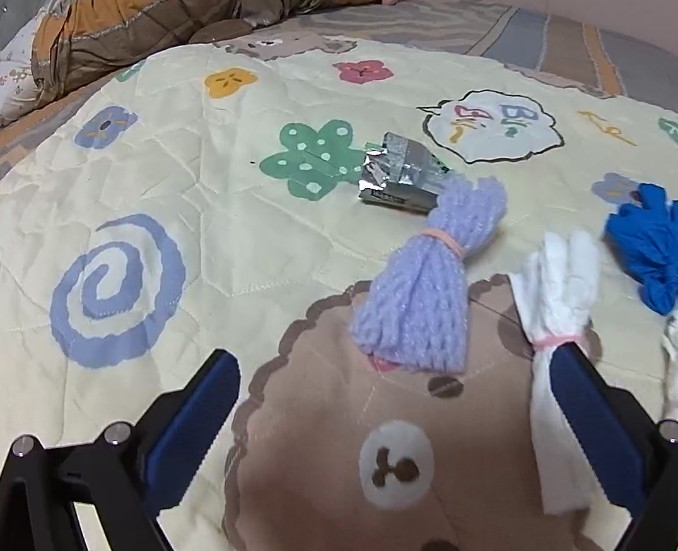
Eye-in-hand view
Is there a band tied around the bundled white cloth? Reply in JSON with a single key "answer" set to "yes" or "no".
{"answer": "yes"}
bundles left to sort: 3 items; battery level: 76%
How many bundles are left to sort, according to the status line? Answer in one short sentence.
There are 3 items left to sort.
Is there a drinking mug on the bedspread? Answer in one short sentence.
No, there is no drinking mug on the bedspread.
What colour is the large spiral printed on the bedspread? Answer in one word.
Blue
Tell me the distance from the camera to the spot near (659, 243). Use centimeters. Answer in JSON.
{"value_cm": 19.6}
Report the point-to-point distance between the spot near (659, 243) and the silver foil wrapper near (400, 180). Use centimeters. Answer in JSON.
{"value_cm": 19.0}
So is the cartoon bedspread near (173, 167) further from the camera than 20cm, would you say? Answer in JSON.
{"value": true}
Checking: how far is the point at (124, 214) from my camera right now in centimeters? Answer in JSON.
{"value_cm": 26.9}
